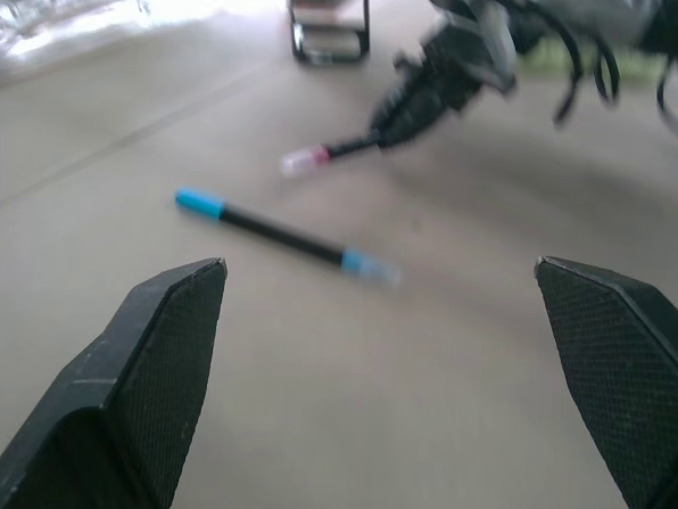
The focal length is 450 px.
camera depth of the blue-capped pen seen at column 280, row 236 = 276 mm
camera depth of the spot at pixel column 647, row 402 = 64 mm
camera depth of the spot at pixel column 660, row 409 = 62 mm
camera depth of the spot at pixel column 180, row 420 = 73 mm
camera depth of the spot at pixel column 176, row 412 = 72 mm
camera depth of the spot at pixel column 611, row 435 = 72 mm
